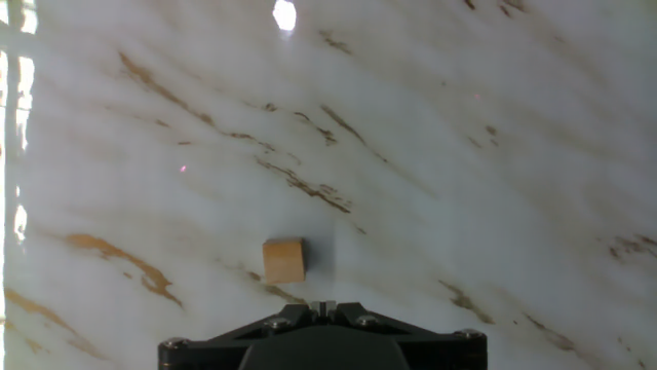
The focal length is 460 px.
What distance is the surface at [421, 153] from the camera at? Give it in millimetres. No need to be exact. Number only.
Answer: 377
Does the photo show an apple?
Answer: No
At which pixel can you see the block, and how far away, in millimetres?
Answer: [282, 260], 349 millimeters
